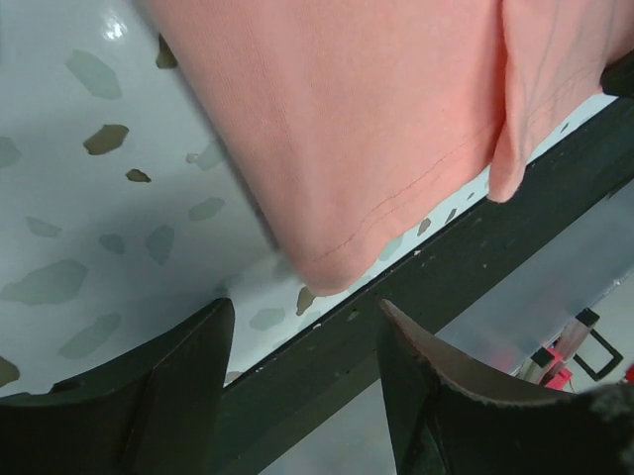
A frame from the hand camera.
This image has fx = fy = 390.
In the real scene, the spot at pixel column 359, row 443 and the spot at pixel column 402, row 188 are separated by 29cm, point to point.
A string stretched from the spot at pixel column 271, row 47 to the spot at pixel column 479, row 69 would measure 9cm.
In terms of distance to the camera, between the spot at pixel column 359, row 443 and the spot at pixel column 402, row 188 the larger belongs to the spot at pixel column 359, row 443.
